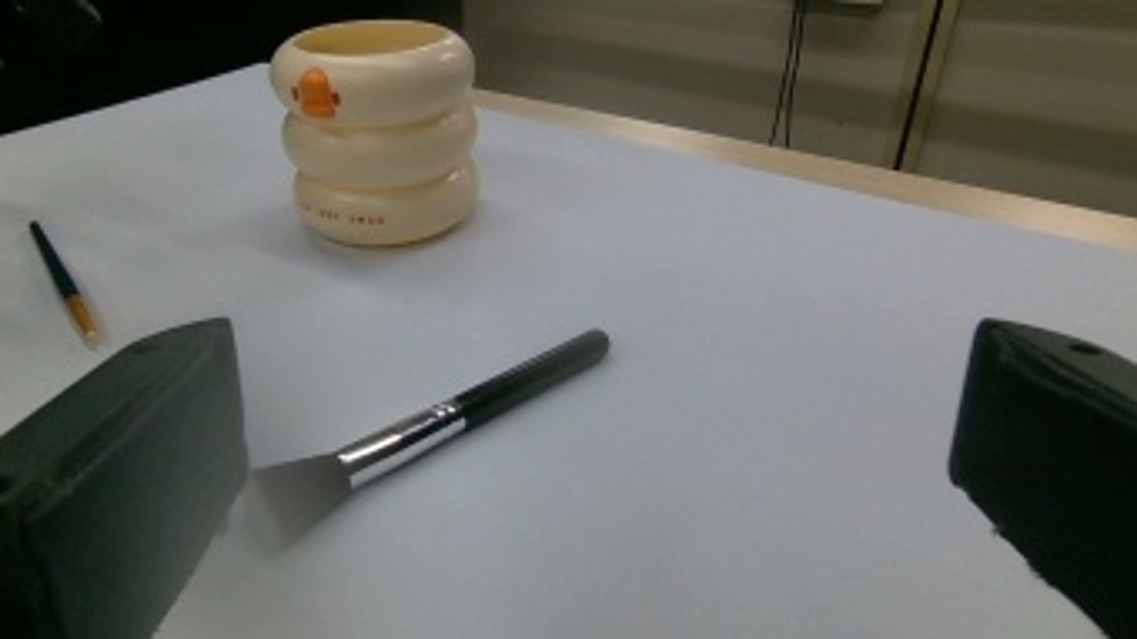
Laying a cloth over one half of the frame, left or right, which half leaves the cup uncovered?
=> right
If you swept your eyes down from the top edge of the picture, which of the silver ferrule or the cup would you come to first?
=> the cup
